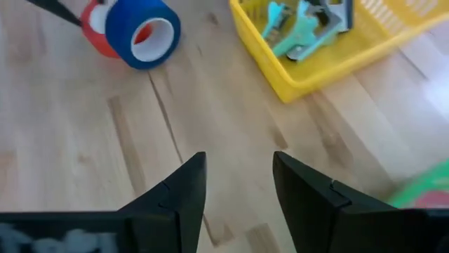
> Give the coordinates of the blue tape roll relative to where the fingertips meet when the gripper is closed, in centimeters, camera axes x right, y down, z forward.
(-8.0, -10.4, 6.3)
